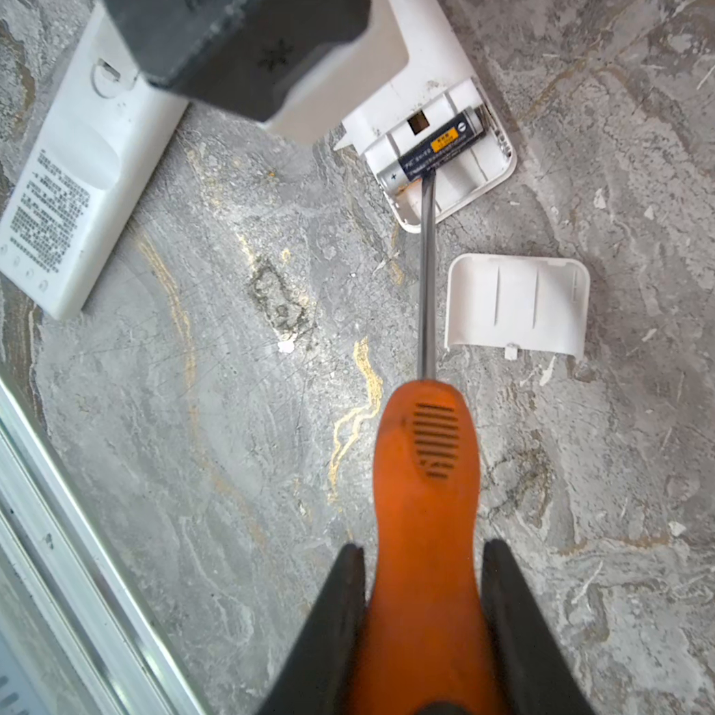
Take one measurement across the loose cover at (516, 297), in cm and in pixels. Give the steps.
Physical span ≈ 3.7 cm
Opposite edges: (514, 351), (519, 255)
Apparent span = sqrt((519 - 514)^2 + (351 - 255)^2) = 96 px
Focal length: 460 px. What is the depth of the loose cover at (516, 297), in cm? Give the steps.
Distance = focal length * physical span / apparent span = 460 * 3.7 / 96 = 17.7 cm
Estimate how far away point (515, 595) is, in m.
0.076
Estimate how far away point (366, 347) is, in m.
0.207
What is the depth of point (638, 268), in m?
0.183
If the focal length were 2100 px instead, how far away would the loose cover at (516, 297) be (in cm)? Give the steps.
Distance = focal length * physical span / apparent span = 2100 * 3.7 / 96 = 80.9 cm
